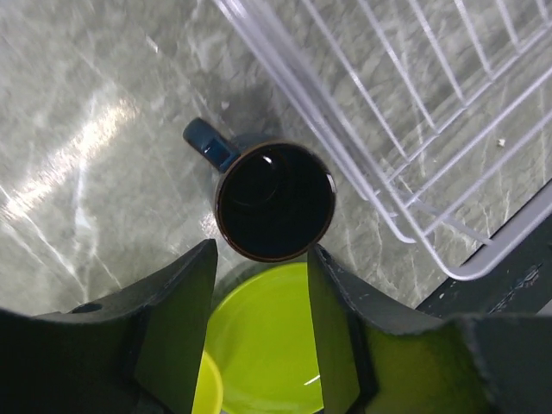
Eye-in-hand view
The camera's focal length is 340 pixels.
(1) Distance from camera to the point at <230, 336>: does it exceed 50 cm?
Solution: No.
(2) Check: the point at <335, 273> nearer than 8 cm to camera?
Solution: No.
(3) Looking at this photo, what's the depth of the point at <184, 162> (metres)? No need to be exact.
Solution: The camera is 0.23 m from the point at <184, 162>.
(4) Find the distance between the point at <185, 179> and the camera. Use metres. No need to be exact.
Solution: Looks like 0.23 m.
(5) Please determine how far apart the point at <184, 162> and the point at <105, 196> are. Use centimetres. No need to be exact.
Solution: ~6 cm
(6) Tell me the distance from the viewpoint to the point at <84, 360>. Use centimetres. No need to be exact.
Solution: I'd say 5 cm.
